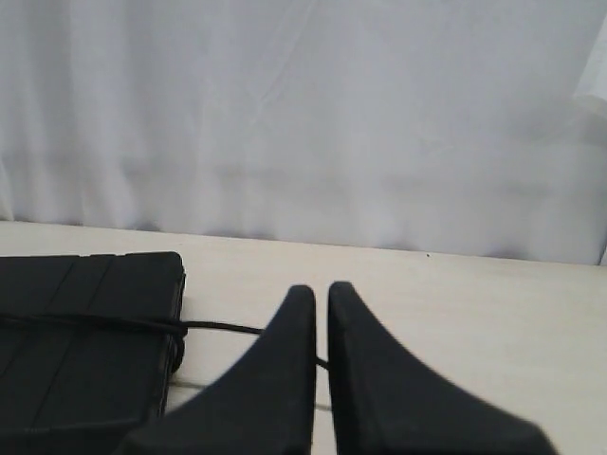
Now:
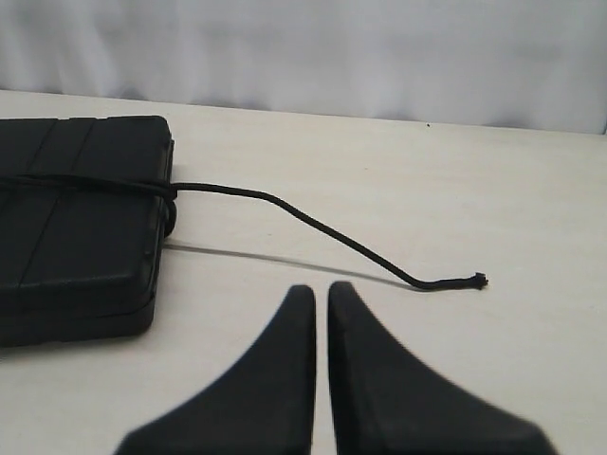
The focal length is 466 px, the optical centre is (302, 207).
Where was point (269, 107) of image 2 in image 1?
[276, 237]
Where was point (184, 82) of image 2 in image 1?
[197, 215]
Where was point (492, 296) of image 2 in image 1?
hidden
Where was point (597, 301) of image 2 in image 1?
out of view
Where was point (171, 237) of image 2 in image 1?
[177, 374]
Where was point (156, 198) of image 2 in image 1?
[167, 336]
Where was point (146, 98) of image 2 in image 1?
[161, 229]
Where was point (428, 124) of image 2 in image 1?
[428, 254]
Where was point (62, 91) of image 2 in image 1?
[82, 223]
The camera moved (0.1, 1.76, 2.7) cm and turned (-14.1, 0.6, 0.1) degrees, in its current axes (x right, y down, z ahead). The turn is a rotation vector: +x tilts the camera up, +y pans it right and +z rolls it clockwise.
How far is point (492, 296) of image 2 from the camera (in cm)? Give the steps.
Match in image 1: hidden, so can't triangulate
Depth by eye ≈ 40.1 cm
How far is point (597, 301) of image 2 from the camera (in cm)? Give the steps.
Match in image 1: out of view, so can't triangulate
Depth by eye ≈ 40.6 cm
